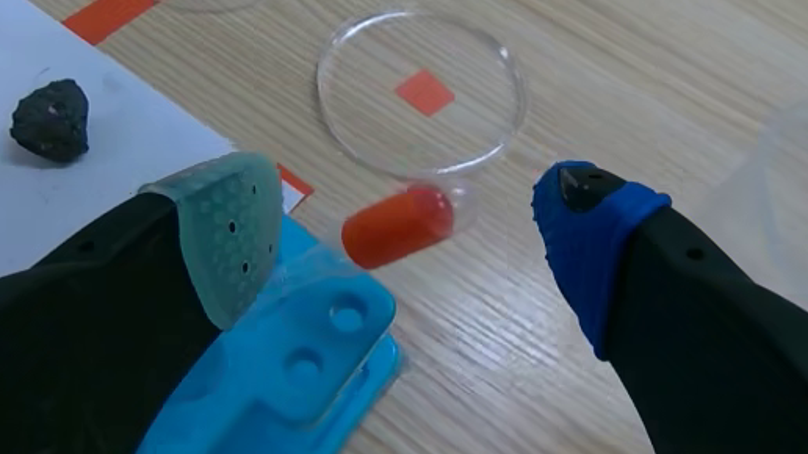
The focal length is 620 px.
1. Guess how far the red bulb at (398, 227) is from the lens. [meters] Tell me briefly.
Seen from the camera, the red bulb at (398, 227) lies at a depth of 0.118 meters.
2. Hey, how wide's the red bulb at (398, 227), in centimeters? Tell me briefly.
A gripper closing on the red bulb at (398, 227) needs an opening of about 1.2 centimeters.
